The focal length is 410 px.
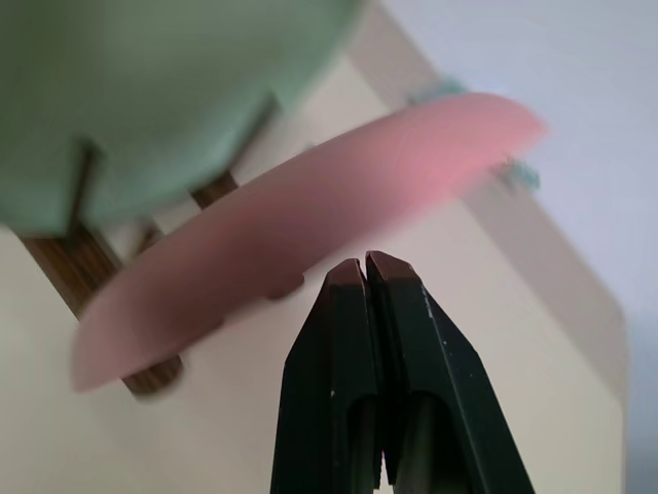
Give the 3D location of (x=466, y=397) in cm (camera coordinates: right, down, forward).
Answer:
(2.1, 2.3, 6.0)

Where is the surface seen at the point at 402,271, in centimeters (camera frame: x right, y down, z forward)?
(1.5, 0.5, 8.1)

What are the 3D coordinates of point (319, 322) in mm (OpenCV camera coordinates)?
(-1, 14, 74)

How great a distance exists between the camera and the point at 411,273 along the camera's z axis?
0.265 feet

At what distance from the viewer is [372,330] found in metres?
0.073

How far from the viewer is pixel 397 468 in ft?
0.216

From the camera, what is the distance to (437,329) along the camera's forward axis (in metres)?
0.068

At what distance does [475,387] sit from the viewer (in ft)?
0.205

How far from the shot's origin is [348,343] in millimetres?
66

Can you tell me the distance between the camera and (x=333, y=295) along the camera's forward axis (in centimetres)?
7.5

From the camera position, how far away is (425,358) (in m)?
0.062

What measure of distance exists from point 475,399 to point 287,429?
28 mm

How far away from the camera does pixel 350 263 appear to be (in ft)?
0.274
